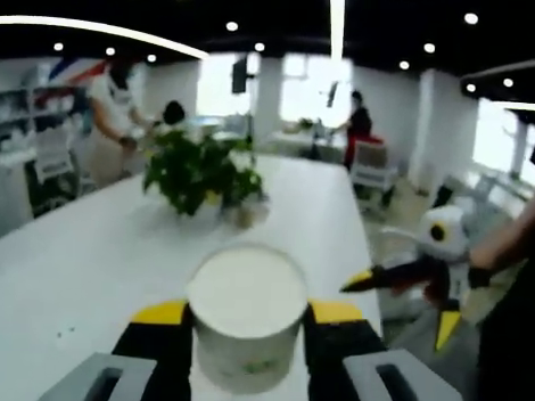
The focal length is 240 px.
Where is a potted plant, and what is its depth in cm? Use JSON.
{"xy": [195, 173], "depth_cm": 66.6}
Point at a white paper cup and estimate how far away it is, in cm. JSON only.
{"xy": [247, 293], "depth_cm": 9.9}
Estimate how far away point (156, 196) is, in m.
1.031
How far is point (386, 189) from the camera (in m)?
2.304
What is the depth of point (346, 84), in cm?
432.1
